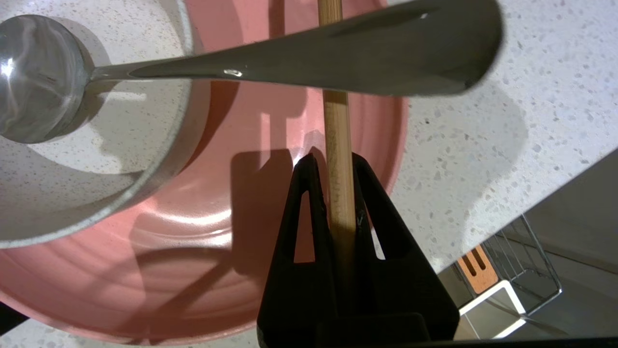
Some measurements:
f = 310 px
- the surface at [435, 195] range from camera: 17.6 cm
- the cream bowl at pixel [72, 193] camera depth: 14.6 cm
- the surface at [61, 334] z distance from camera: 16.1 cm
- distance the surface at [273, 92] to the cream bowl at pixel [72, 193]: 10.6 cm
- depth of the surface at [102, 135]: 15.5 cm
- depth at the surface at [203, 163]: 15.9 cm
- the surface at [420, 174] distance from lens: 17.4 cm
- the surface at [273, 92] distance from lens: 15.5 cm
